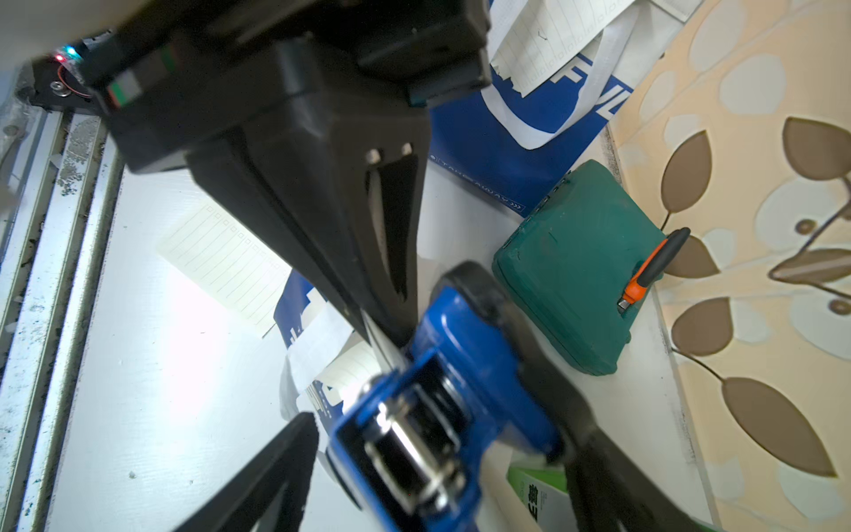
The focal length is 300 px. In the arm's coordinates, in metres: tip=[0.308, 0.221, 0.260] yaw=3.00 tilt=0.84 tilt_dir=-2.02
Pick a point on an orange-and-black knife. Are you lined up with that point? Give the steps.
Orange-and-black knife: pixel (669, 248)
Spot straight below the gripper: (434, 430)
Error right in the picture ≈ 0.365 m
Error up in the picture ≈ 0.155 m
Picture right, in the arm's axes = (cos(yaw), sin(yaw)) = (cos(3.00), sin(3.00)) = (-0.990, 0.141)
Picture up, in the arm's axes = (-sin(yaw), cos(yaw)) = (-0.141, -0.990)
Move = error right × picture right + error up × picture up = 0.365 × (-0.990, 0.141) + 0.155 × (-0.141, -0.990) = (-0.383, -0.102) m
New position = tip + move = (0.308, 0.221) + (-0.383, -0.102) = (-0.075, 0.119) m
Length of the move = √((-0.383)² + (-0.102)²) = 0.396 m
Lined up (within 0.02 m)? 0.396 ≥ 0.02, so no
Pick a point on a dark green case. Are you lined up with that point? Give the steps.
Dark green case: pixel (568, 261)
Spot straight below the gripper: (434, 430)
Error right in the picture ≈ 0.249 m
Error up in the picture ≈ 0.141 m
Picture right, in the arm's axes = (cos(yaw), sin(yaw)) = (cos(3.00), sin(3.00)) = (-0.990, 0.141)
Picture up, in the arm's axes = (-sin(yaw), cos(yaw)) = (-0.141, -0.990)
Move = error right × picture right + error up × picture up = 0.249 × (-0.990, 0.141) + 0.141 × (-0.141, -0.990) = (-0.266, -0.104) m
New position = tip + move = (0.308, 0.221) + (-0.266, -0.104) = (0.042, 0.117) m
Length of the move = √((-0.266)² + (-0.104)²) = 0.286 m
Lined up (within 0.02 m)? 0.286 ≥ 0.02, so no
